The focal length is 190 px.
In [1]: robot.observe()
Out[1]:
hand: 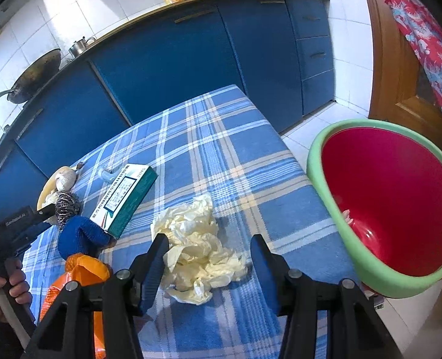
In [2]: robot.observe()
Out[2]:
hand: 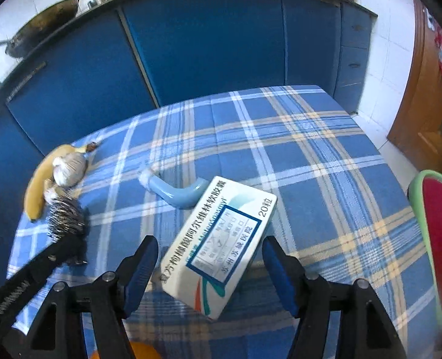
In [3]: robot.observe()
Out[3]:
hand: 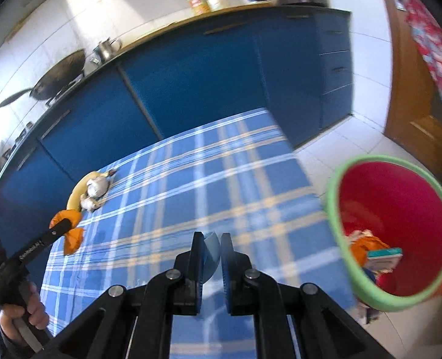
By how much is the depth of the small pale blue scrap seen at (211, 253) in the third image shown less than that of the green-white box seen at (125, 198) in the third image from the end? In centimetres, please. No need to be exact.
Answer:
7 cm
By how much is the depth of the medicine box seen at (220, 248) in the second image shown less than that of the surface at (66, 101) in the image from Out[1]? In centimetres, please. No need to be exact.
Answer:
29 cm
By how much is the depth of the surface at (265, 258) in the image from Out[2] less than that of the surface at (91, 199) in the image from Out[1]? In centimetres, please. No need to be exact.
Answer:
13 cm
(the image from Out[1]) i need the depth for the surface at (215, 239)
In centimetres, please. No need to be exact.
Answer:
12 cm
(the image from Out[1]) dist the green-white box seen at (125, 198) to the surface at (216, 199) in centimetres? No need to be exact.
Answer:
10 cm
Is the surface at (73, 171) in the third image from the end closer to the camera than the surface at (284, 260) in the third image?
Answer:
no
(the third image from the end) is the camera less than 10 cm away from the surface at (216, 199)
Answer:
no
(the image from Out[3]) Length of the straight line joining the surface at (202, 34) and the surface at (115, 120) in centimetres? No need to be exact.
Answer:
41 cm
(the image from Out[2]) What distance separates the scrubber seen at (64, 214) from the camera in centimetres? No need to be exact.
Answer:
13 cm
